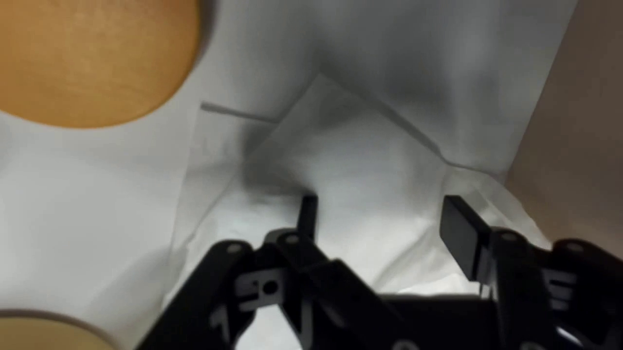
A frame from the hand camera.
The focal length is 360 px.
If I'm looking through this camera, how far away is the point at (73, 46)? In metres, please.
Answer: 0.093 metres
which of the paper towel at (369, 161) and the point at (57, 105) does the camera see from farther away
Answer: the paper towel at (369, 161)
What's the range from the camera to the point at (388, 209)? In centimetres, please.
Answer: 17.3 centimetres
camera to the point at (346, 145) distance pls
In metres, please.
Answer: 0.151 metres
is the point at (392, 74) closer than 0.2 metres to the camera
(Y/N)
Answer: Y
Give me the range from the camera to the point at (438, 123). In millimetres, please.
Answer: 157 millimetres
